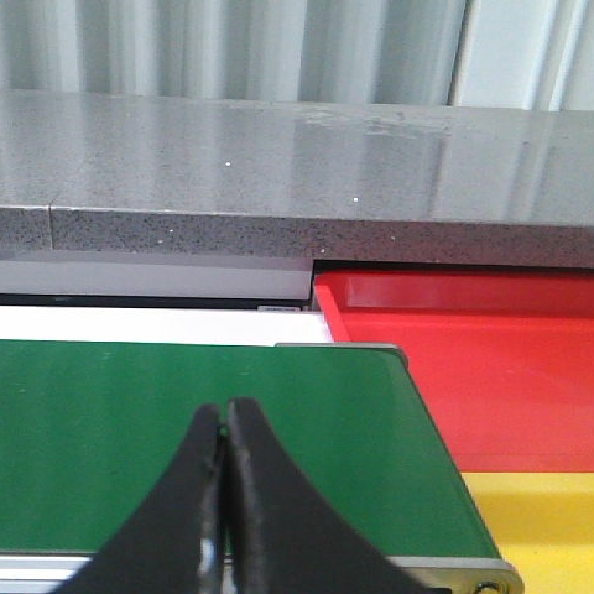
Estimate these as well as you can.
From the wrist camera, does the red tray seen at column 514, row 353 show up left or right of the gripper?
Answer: Right, I think.
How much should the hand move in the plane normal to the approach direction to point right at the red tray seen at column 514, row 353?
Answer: Go 22.8 centimeters to the right and 15.3 centimeters down.
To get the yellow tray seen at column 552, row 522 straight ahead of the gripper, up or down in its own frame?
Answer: It's down in the gripper's frame.
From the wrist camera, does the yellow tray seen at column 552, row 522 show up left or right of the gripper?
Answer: Right, I think.
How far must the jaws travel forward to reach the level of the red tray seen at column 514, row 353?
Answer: Approximately 34.2 centimeters.
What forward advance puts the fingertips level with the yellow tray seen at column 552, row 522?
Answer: Approx. 15.6 centimeters.
